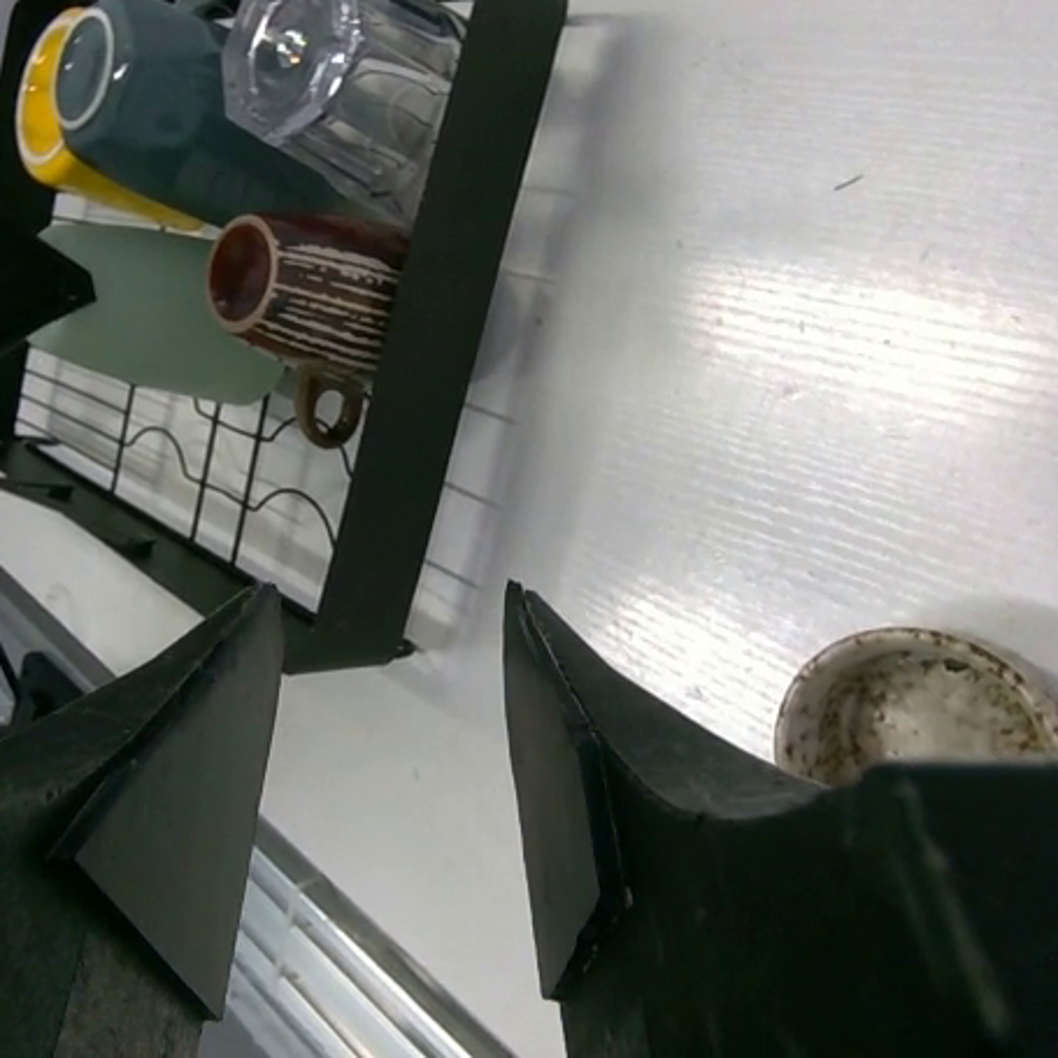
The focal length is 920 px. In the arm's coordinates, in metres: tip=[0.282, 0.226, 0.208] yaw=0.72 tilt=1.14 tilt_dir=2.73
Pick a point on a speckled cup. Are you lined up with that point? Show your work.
Speckled cup: pixel (891, 696)
Going straight down, the gripper lands at: (827, 594)
Gap right in the picture ≈ 0.020 m
Gap up in the picture ≈ -0.031 m
Picture right, in the arm's axes = (cos(yaw), sin(yaw)) = (cos(0.72), sin(0.72)) = (0.752, 0.659)
Picture up, in the arm's axes = (-sin(yaw), cos(yaw)) = (-0.659, 0.752)
Move = gap right × picture right + gap up × picture up = 0.020 × (0.752, 0.659) + (-0.031) × (-0.659, 0.752) = (0.035, -0.010) m
Target = tip + move = (0.282, 0.226) + (0.035, -0.010) = (0.317, 0.216) m
Length of the move = √(0.035² + (-0.010)²) = 0.036 m
Lined up (within 0.02 m)? 0.036 ≥ 0.02, so no
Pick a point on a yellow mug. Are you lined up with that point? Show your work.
Yellow mug: pixel (33, 110)
Going straight down, the gripper lands at: (827, 594)
Gap right in the picture ≈ -0.315 m
Gap up in the picture ≈ 0.229 m
Picture right, in the arm's axes = (cos(yaw), sin(yaw)) = (cos(0.72), sin(0.72)) = (0.752, 0.659)
Picture up, in the arm's axes = (-sin(yaw), cos(yaw)) = (-0.659, 0.752)
Move = gap right × picture right + gap up × picture up = -0.315 × (0.752, 0.659) + 0.229 × (-0.659, 0.752) = (-0.388, -0.035) m
Target = tip + move = (0.282, 0.226) + (-0.388, -0.035) = (-0.106, 0.191) m
Length of the move = √((-0.388)² + (-0.035)²) = 0.390 m
Lined up (within 0.02 m)? 0.390 ≥ 0.02, so no
